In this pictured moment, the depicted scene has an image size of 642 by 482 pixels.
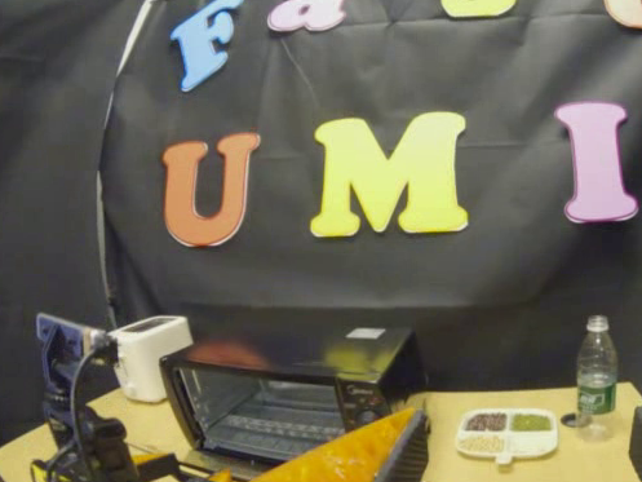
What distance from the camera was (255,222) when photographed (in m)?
1.02

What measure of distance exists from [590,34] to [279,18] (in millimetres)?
827

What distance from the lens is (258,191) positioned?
3.341ft

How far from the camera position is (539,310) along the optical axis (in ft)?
2.48

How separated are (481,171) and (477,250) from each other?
0.19 meters

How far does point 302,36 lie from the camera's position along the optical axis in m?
1.01

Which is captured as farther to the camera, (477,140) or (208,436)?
(477,140)

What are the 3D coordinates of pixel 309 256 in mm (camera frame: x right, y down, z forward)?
(-28, 40, 974)

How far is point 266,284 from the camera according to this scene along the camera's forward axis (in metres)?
1.01

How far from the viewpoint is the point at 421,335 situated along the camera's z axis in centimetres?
86.7

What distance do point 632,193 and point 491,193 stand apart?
305mm

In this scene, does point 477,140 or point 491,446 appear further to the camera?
point 477,140

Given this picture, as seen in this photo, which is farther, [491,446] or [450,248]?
[450,248]

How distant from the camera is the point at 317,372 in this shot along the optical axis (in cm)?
49.0

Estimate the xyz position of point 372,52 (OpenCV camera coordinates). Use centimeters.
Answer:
(8.0, -51.9, 93.6)

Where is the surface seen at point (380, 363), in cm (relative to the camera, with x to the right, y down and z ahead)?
(6.6, 17.1, 49.7)

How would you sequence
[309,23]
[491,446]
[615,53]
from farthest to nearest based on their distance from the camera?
1. [309,23]
2. [615,53]
3. [491,446]

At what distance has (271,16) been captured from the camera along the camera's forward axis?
1.04 m

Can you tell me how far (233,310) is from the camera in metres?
1.03

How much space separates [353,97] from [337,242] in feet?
1.26

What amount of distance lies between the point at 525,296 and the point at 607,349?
32.7cm

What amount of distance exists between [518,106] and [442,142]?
0.627 feet

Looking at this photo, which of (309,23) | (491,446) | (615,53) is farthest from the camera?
(309,23)
